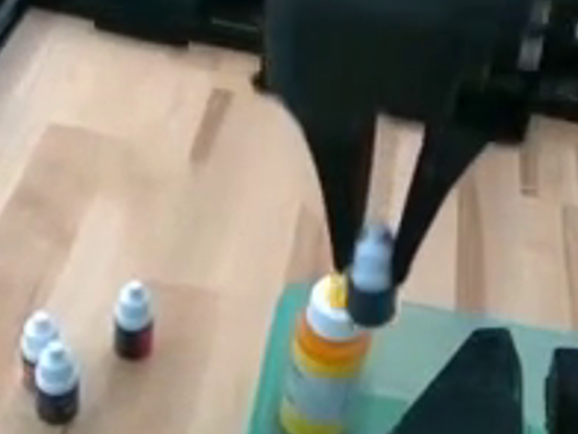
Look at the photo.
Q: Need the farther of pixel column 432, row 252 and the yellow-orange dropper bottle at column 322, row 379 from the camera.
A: pixel column 432, row 252
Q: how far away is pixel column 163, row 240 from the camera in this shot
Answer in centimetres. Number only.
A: 57.2
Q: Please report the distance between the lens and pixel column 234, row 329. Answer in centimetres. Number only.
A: 53.2
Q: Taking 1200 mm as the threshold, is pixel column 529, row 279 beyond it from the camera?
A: Nope
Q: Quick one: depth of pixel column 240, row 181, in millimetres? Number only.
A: 615
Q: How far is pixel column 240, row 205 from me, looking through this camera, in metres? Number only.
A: 0.600
